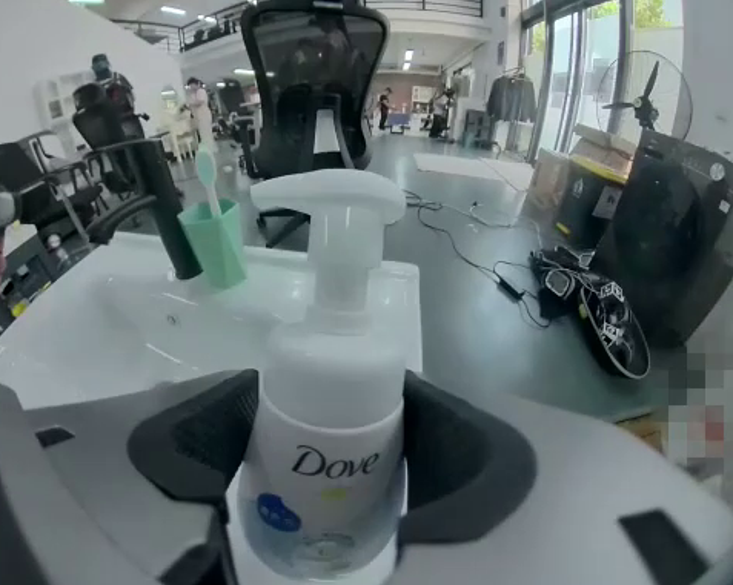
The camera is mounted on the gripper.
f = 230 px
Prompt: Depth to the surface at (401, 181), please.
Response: About 2.13 m

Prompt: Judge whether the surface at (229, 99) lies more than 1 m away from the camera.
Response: Yes

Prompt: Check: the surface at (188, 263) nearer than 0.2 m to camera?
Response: No

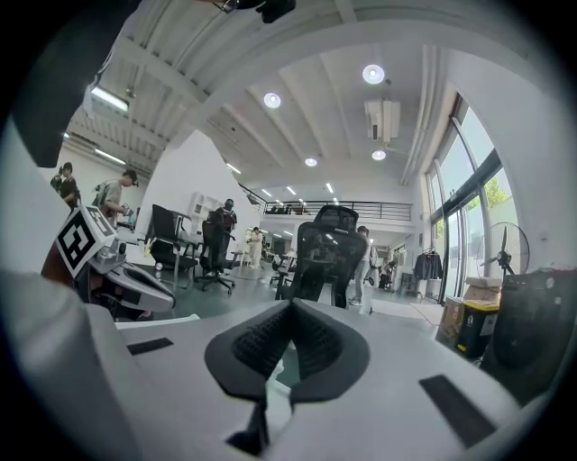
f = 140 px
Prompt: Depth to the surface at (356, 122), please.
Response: About 4.00 m

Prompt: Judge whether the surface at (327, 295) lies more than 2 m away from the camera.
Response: No

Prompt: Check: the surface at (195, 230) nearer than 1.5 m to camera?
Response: No

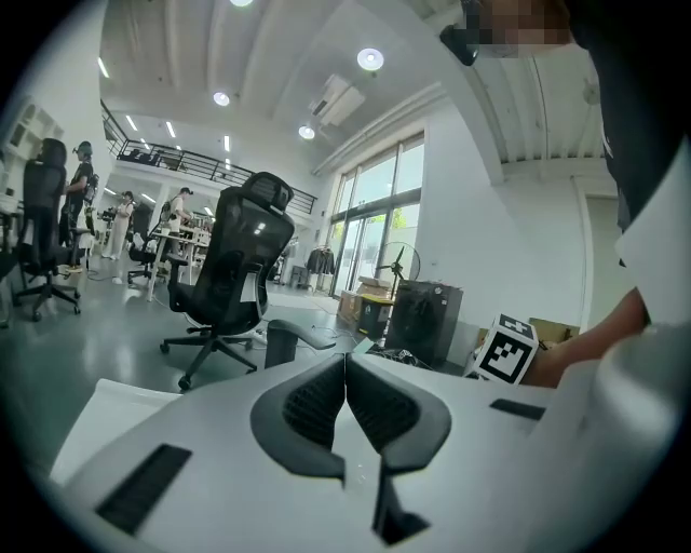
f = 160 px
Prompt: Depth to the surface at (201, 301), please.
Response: About 0.61 m

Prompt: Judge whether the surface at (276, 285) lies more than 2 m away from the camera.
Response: Yes

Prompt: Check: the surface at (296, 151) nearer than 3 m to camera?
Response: No

